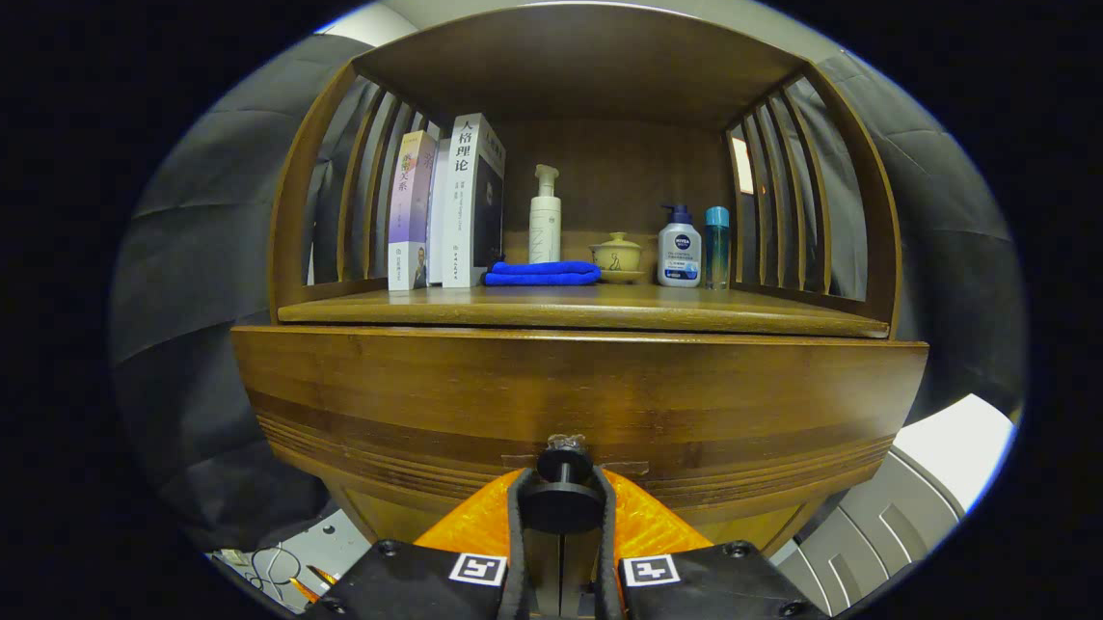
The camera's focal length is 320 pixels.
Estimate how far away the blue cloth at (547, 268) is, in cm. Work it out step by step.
Actual size ~ 12.5 cm
Edge pixels: (491, 268), (598, 268)
Apparent size = 598 - 491 = 107 px
Depth = focal length * actual size / apparent size = 320 * 12.5 / 107 = 37.4 cm
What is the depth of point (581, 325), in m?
0.17
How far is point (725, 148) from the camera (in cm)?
41.7
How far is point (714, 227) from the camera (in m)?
0.39
